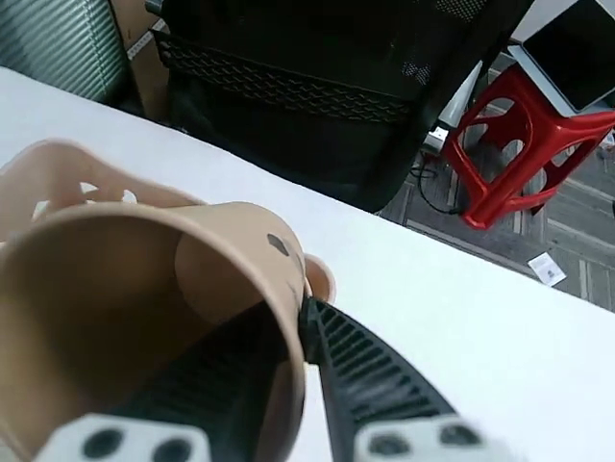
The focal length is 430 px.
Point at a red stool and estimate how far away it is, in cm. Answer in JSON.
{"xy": [532, 120], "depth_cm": 107.0}
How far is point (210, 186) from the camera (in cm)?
38.7
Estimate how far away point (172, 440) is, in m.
0.07
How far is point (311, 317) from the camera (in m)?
0.12
